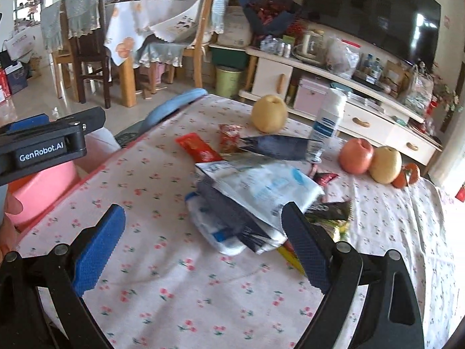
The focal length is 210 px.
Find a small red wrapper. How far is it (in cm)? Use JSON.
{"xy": [230, 132], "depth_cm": 37.0}
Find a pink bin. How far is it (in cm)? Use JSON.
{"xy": [38, 191], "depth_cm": 20.9}
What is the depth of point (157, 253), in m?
0.211
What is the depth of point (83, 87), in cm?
142.7
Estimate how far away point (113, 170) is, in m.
0.308
